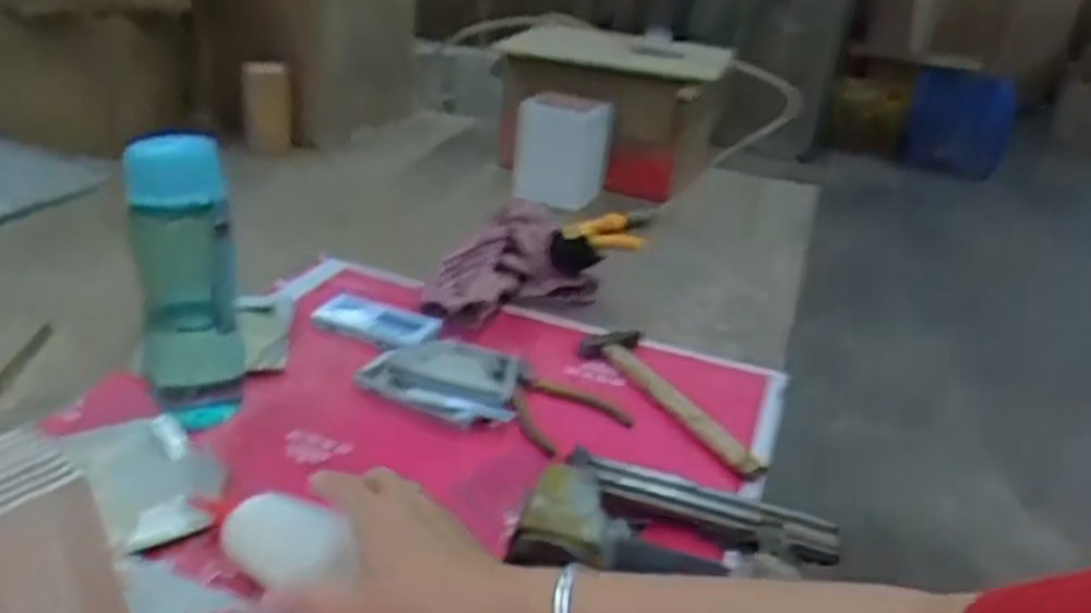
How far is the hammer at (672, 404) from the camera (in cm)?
81.8
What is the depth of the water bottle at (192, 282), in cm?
67.3
